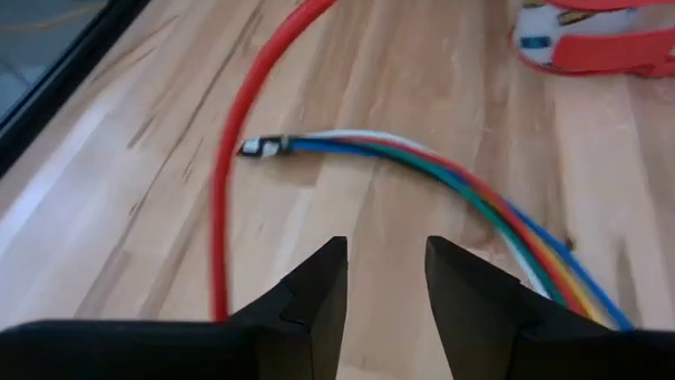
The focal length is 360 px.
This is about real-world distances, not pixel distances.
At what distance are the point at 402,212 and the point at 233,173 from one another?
0.134 meters

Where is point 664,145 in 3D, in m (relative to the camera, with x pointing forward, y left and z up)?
(0.246, -0.229, 0.031)

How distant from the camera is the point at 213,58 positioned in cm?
36.3

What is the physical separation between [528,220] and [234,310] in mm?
191

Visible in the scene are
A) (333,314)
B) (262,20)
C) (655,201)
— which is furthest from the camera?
(262,20)

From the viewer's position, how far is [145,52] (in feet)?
1.256

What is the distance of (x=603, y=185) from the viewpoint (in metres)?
0.237

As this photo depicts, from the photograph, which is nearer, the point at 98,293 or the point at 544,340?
the point at 544,340

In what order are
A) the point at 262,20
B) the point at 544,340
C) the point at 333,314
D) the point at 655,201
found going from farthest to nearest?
the point at 262,20
the point at 655,201
the point at 333,314
the point at 544,340

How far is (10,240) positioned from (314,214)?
0.771 ft

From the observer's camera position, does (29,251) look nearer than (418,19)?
Yes

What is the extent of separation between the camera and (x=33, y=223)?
0.927ft

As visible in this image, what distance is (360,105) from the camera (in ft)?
0.993

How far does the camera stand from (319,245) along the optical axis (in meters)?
0.241

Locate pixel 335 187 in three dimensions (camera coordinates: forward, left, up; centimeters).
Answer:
(26.3, 0.1, 0.2)

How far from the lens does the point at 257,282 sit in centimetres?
23.4

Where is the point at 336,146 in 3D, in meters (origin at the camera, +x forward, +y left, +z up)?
(0.268, 0.000, 0.032)

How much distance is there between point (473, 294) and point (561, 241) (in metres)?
0.190

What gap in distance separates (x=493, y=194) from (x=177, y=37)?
359 millimetres

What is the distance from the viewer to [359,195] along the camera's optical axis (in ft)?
0.844

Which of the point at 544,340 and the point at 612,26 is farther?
the point at 612,26

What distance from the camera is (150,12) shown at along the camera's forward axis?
423 mm

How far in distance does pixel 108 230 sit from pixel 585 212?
334mm
